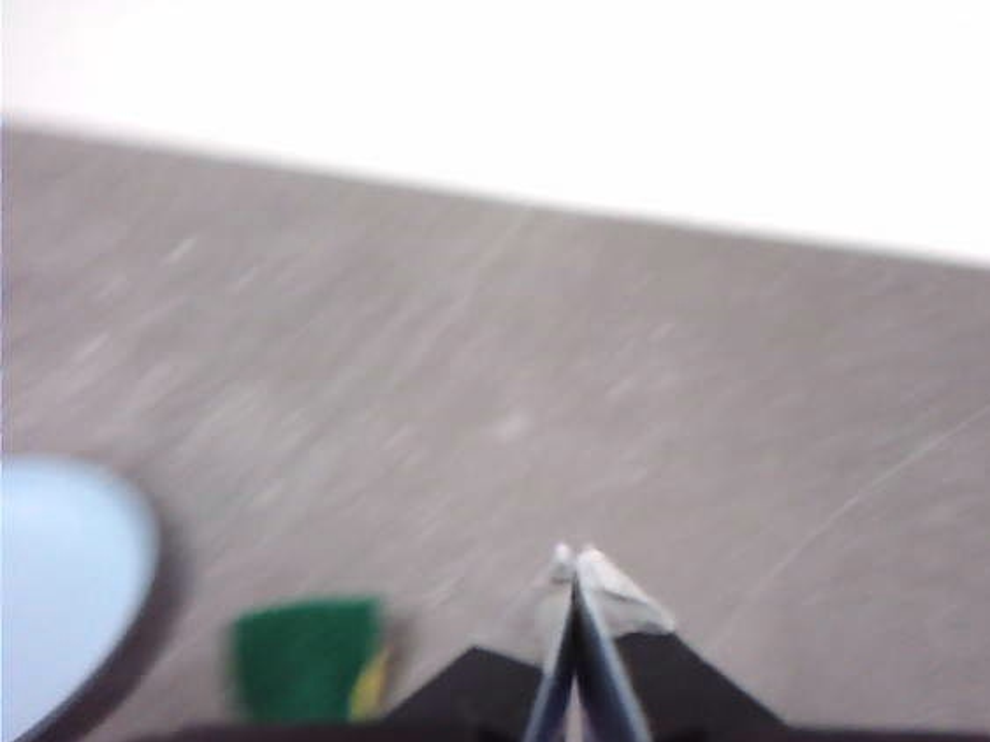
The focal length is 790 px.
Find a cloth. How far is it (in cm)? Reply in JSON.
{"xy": [312, 660], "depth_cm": 35.0}
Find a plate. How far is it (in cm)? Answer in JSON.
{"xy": [62, 589], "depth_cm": 41.1}
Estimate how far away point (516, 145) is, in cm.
77.9
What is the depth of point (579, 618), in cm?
11.1
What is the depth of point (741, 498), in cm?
48.9
